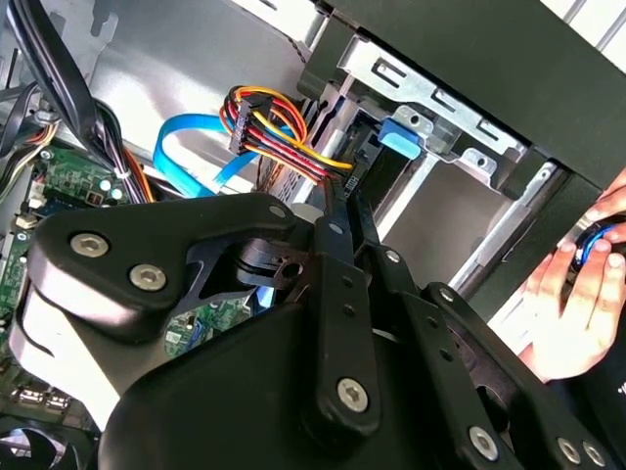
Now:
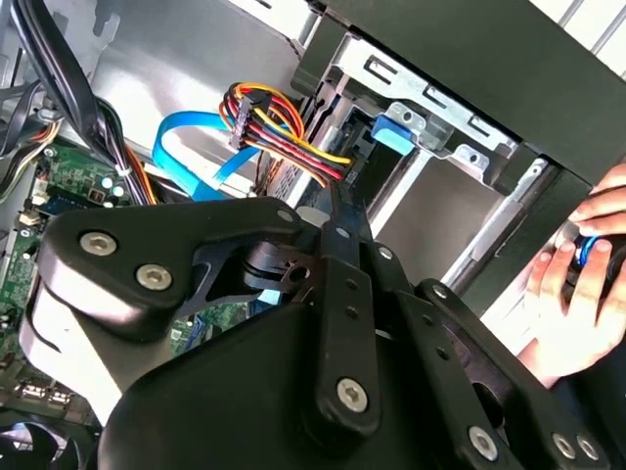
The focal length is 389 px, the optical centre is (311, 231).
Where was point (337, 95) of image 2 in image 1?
[341, 97]
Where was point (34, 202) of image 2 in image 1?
[31, 205]
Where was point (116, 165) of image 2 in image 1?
[115, 168]
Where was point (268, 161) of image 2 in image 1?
[269, 163]
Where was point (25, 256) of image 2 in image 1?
[22, 259]
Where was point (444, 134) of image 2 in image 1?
[451, 137]
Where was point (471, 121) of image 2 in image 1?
[480, 125]
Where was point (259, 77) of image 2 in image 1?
[261, 80]
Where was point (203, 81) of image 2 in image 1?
[204, 83]
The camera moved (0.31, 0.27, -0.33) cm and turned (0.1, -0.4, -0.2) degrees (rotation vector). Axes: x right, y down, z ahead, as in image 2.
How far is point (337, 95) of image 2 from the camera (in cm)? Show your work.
In image 1: (341, 97)
Lens distortion: small
Corrected for the turn = (341, 97) rotated by (-0.1, 0.4, 0.2) degrees = (344, 98)
Parallax in x = 344 − 337 = 7 px, too small to triangulate
Depth ≈ 19.4 cm
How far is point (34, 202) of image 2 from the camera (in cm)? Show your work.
In image 1: (31, 205)
Lens distortion: small
Corrected for the turn = (31, 205) rotated by (-0.1, 0.4, 0.2) degrees = (35, 205)
Parallax in y = 205 − 202 = 3 px, too small to triangulate
Depth ≈ 27.2 cm
